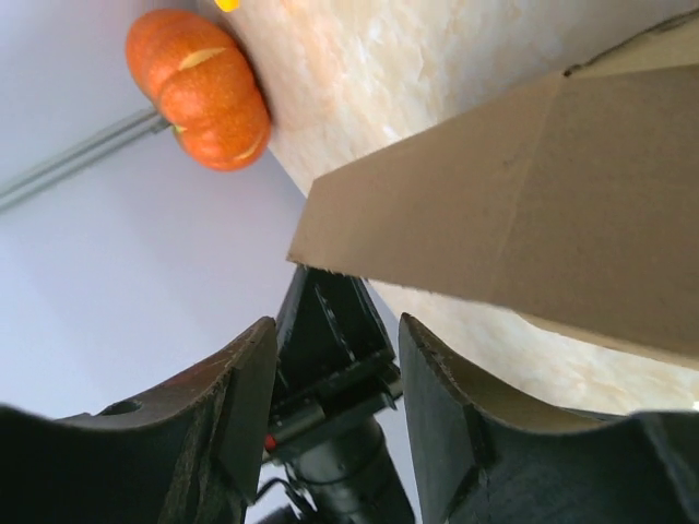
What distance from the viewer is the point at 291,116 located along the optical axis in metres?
0.576

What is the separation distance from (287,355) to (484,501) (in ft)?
0.581

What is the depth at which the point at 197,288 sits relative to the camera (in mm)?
734

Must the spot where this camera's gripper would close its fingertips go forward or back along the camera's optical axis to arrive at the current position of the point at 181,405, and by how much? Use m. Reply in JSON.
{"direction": "back", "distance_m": 0.075}

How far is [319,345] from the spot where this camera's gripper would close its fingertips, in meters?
0.092

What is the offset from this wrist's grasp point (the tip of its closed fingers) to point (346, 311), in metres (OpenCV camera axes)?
(0.002, 0.006, 0.093)

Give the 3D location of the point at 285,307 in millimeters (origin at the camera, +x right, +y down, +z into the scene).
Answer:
(-36, 24, 243)

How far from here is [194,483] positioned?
0.064 metres

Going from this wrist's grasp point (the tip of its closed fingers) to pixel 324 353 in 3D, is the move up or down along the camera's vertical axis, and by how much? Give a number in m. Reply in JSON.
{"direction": "down", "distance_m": 0.028}

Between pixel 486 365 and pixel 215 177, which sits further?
pixel 215 177

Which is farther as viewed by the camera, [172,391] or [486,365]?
[486,365]

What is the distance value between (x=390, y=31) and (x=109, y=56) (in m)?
0.506

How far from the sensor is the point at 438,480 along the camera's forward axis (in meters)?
0.087

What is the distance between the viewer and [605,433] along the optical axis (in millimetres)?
39

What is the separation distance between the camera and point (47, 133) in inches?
25.98

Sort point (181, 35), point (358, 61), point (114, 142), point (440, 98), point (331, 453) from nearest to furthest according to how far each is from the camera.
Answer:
point (331, 453), point (440, 98), point (358, 61), point (181, 35), point (114, 142)

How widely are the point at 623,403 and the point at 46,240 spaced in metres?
0.832

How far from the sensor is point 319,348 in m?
0.237

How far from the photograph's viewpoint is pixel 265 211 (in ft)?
2.557

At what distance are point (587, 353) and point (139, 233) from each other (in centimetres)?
69.5

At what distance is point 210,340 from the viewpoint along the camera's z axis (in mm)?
719

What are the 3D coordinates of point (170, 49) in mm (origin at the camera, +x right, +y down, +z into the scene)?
(-214, -259, 509)

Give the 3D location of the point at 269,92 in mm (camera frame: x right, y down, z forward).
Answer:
(-110, -239, 588)

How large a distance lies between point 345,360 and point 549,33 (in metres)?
0.198

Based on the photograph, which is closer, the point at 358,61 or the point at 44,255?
the point at 358,61

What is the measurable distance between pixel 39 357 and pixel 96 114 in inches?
15.86

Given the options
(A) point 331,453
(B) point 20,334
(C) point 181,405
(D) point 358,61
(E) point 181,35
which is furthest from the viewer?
(B) point 20,334
